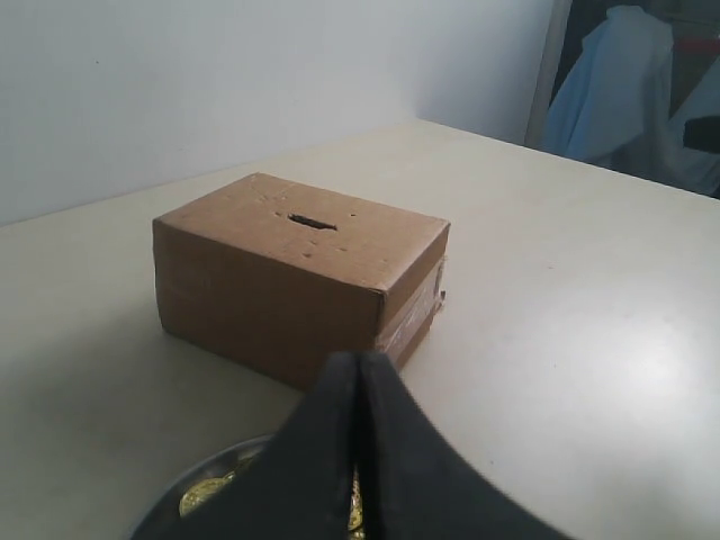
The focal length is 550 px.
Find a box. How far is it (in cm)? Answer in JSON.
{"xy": [281, 275], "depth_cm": 37.3}
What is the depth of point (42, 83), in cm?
58.6
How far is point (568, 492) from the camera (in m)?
0.349
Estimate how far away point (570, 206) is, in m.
0.755
